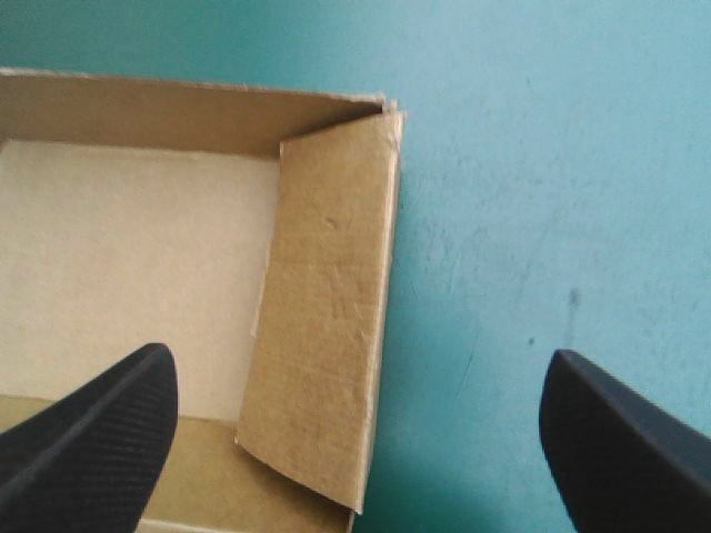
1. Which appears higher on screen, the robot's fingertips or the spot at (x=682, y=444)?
The robot's fingertips
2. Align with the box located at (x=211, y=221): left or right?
Left
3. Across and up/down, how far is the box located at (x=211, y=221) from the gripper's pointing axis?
9.7 centimetres left, 4.5 centimetres down
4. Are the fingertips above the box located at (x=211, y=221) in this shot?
No
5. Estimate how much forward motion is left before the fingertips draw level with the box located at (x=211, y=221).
~24.5 centimetres
